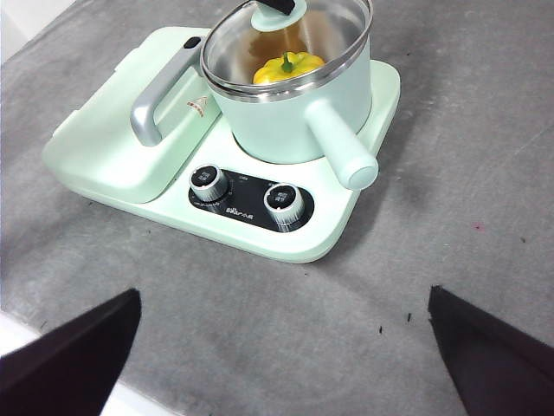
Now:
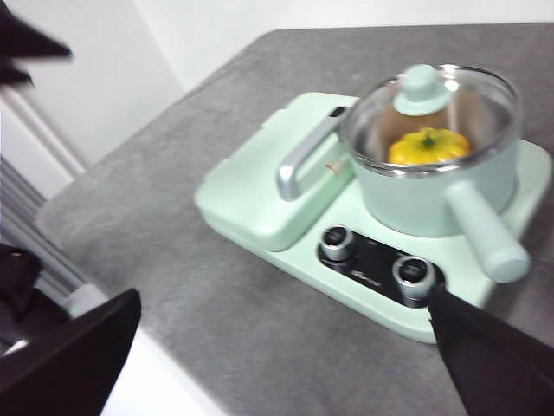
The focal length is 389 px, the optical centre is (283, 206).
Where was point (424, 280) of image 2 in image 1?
[293, 204]
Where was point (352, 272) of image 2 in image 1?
[227, 210]
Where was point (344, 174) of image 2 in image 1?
[209, 111]
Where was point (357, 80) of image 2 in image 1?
[220, 14]
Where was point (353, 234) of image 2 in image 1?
[224, 172]
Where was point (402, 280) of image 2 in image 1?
[274, 208]
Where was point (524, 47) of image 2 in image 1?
out of view
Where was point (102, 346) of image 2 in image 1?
on the gripper
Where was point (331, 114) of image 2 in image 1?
[185, 46]
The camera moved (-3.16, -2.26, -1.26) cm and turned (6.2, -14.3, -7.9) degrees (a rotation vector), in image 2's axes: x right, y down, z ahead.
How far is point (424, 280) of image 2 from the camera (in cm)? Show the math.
In image 1: (293, 204)
Lens distortion: small
Without the rotation = (293, 204) rotated by (-6.2, 14.3, 7.9) degrees = (390, 255)
Shift in x = 390 − 424 = -34 px
Pixels from centre = 390 − 283 = 107 px
Depth = (focal length × move right − pixels from centre × move ahead) / shift = (389 × (-3.16) − 107 × (-1.26)) / (-34) = (-1229.24 − (-134.82)) / (-34) = -1094.42 / (-34) = 32.2 cm
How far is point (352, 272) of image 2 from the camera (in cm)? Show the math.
In image 1: (227, 210)
Lens distortion: small
Without the rotation = (227, 210) rotated by (-6.2, 14.3, 7.9) degrees = (321, 251)
Shift in x = 321 − 352 = -31 px
Pixels from centre = 321 − 283 = 38 px
Depth = (focal length × move right − pixels from centre × move ahead) / shift = (389 × (-3.16) − 38 × (-1.26)) / (-31) = (-1229.24 − (-47.88)) / (-31) = -1181.36 / (-31) = 38.1 cm
